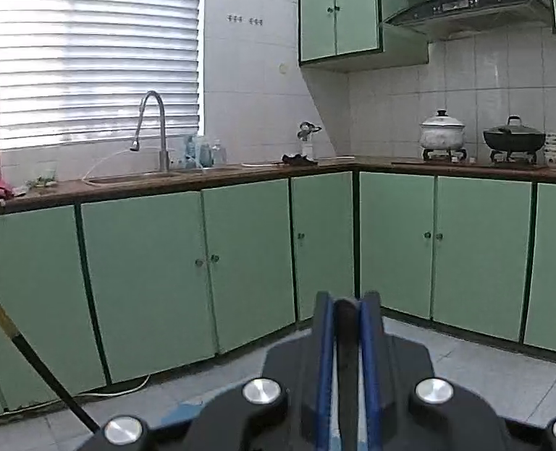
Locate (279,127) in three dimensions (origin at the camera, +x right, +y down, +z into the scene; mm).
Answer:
(4, -561, 2522)

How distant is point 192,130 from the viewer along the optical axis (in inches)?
86.50

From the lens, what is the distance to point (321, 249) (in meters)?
2.119

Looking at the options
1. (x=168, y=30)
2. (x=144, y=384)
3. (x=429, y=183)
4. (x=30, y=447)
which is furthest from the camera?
(x=168, y=30)

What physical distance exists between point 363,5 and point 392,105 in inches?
27.35

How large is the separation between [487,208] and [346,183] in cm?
74.3

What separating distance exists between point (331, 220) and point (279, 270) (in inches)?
15.04

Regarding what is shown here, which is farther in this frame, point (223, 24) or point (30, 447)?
point (223, 24)

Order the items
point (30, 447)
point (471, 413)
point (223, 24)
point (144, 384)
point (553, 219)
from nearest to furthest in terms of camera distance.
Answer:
point (471, 413)
point (30, 447)
point (553, 219)
point (144, 384)
point (223, 24)

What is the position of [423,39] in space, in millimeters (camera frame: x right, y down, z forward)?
(792, -1041, 2232)

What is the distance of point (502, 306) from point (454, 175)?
0.596 m

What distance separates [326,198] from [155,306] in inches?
37.84

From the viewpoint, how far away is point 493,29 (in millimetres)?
1953

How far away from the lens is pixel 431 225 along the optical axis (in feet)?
6.218

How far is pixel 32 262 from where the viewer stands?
1.320m

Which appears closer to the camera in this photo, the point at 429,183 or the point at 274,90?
the point at 429,183

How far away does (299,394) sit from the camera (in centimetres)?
8.6

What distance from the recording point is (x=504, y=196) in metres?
1.584

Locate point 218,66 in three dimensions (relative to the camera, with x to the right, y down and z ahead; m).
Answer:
(-0.329, -0.828, 2.239)

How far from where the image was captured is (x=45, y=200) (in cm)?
132.6

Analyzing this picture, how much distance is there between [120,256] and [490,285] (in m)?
1.457

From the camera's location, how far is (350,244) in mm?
2254
